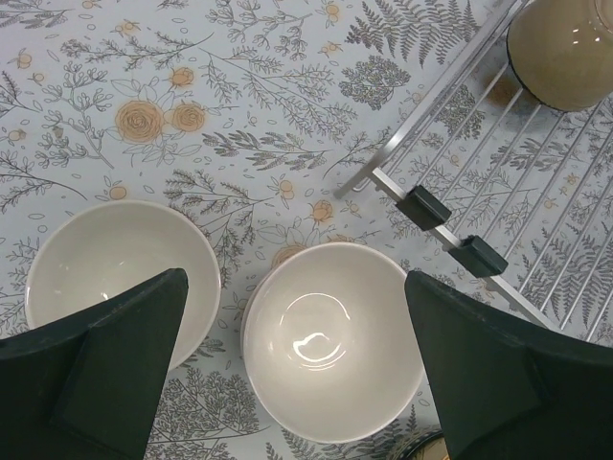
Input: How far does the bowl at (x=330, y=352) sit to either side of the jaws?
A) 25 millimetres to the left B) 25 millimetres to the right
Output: B) 25 millimetres to the right
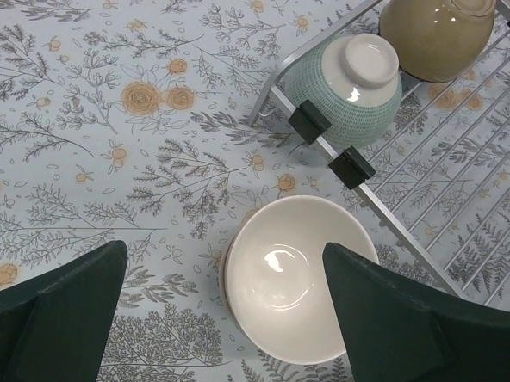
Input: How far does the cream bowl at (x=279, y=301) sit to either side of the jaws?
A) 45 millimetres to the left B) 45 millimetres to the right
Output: B) 45 millimetres to the right
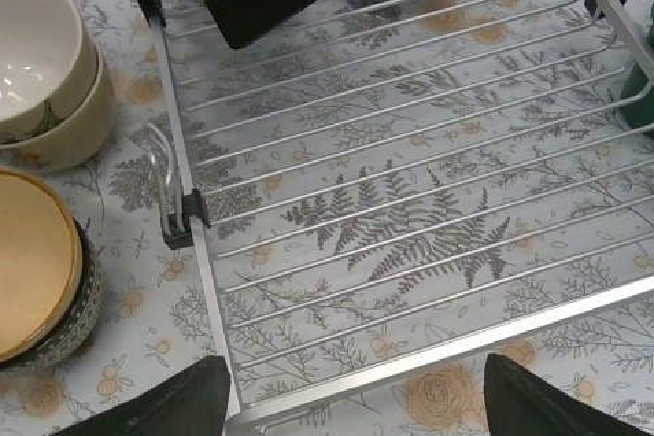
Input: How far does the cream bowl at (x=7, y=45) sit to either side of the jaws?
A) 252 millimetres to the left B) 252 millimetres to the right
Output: A) 252 millimetres to the left
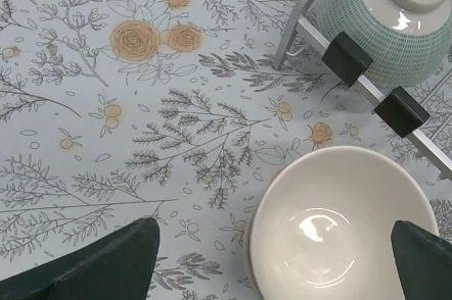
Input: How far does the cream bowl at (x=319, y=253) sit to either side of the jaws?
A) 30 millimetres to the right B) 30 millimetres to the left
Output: A) 30 millimetres to the right
